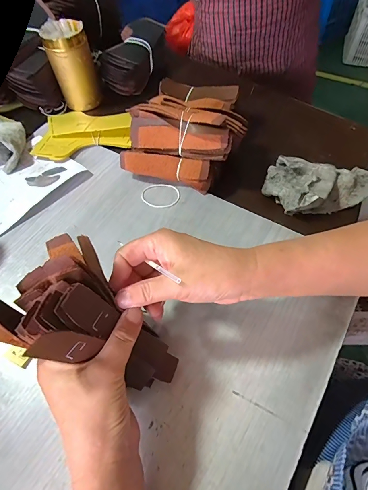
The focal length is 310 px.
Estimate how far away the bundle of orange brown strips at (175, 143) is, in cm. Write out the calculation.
Opposite edges: (130, 130), (247, 130)
Actual size ≈ 17.6 cm
Apparent size = 247 - 130 = 117 px
Depth = focal length * actual size / apparent size = 310 * 17.6 / 117 = 46.6 cm
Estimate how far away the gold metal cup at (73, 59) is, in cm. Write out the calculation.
Opposite edges: (58, 20), (86, 111)
Actual size ≈ 16.8 cm
Apparent size = sqrt((86 - 58)^2 + (111 - 20)^2) = 95 px
Depth = focal length * actual size / apparent size = 310 * 16.8 / 95 = 54.8 cm
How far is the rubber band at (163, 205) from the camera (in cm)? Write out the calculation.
Opposite edges: (140, 196), (180, 196)
Actual size ≈ 5.8 cm
Apparent size = 180 - 140 = 40 px
Depth = focal length * actual size / apparent size = 310 * 5.8 / 40 = 45.0 cm
